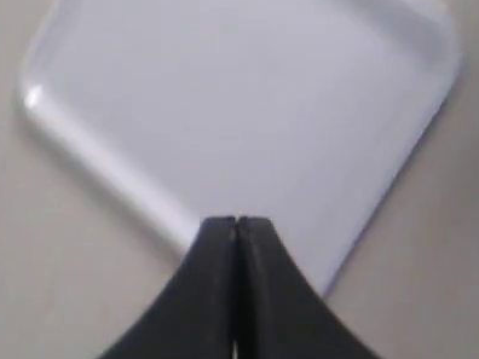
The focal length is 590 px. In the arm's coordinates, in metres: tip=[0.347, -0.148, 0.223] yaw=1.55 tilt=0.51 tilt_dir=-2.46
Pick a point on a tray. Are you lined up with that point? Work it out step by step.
Tray: pixel (238, 57)
Spot straight below the gripper: (380, 165)
Offset right in the image ≈ -0.090 m
Offset up in the image ≈ 0.067 m
Image right, in the arm's axes = (cos(yaw), sin(yaw)) = (cos(1.55), sin(1.55)) = (0.021, 1.000)
Image up, in the arm's axes = (-sin(yaw), cos(yaw)) = (-1.000, 0.021)
Move = offset right × image right + offset up × image up = -0.090 × (0.021, 1.000) + 0.067 × (-1.000, 0.021) = (-0.069, -0.089) m
New position = tip + move = (0.347, -0.148) + (-0.069, -0.089) = (0.278, -0.237) m
Length of the move = √((-0.069)² + (-0.089)²) = 0.113 m
Lined up (within 0.02 m)? 0.113 ≥ 0.02, so no
